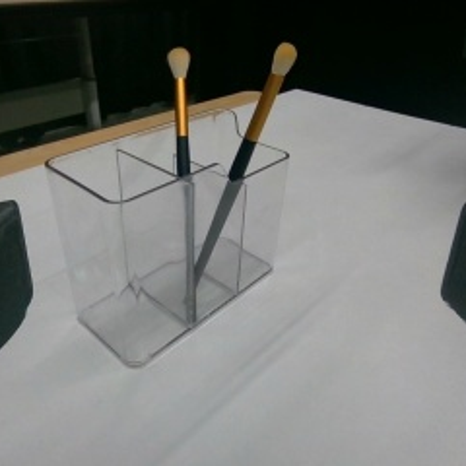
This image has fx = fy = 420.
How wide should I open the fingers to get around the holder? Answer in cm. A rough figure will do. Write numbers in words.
Thirteen centimetres.
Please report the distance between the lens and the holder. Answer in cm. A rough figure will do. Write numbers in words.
Eighteen centimetres.
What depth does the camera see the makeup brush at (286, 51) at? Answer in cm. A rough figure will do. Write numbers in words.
Twenty centimetres.
